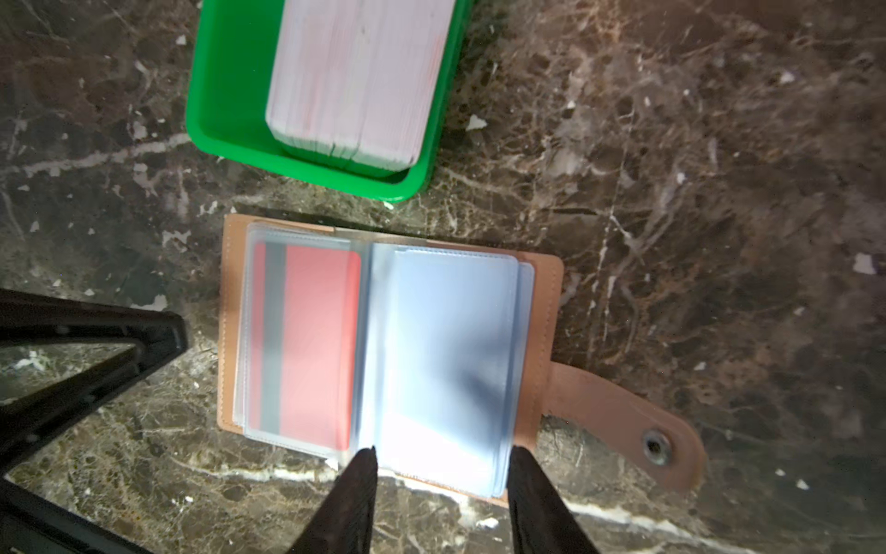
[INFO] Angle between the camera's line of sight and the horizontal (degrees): 79
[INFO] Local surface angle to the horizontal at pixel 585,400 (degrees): 43
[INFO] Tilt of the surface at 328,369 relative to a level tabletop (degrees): 2
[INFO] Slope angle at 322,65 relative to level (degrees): 2
